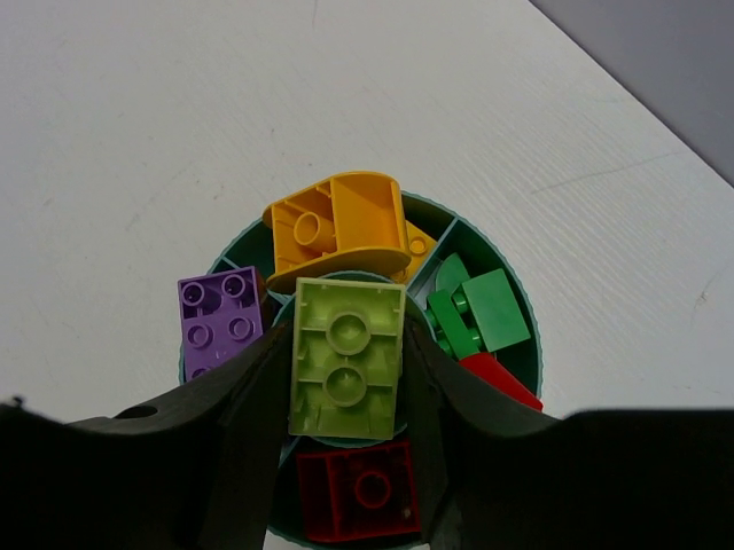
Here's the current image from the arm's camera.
Question: What's the grasp width for the lime green lego seen at column 348, row 338?
Answer: 33 millimetres.

Question: How much distance lies between the green brick seen at column 444, row 317 and the round teal bowl seen at column 454, row 235, point to point?
Answer: 38 millimetres.

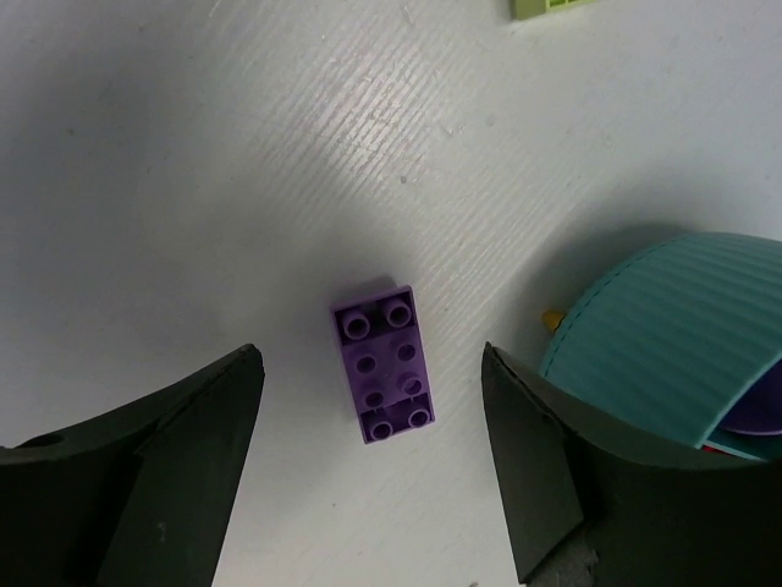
Question: What's the grasp width for the purple lego?
Answer: 31 millimetres.

Question: How much distance lies between the purple lego seen at column 379, row 335 and the round teal bowl seen at column 668, row 339, point to point?
Answer: 99 millimetres.

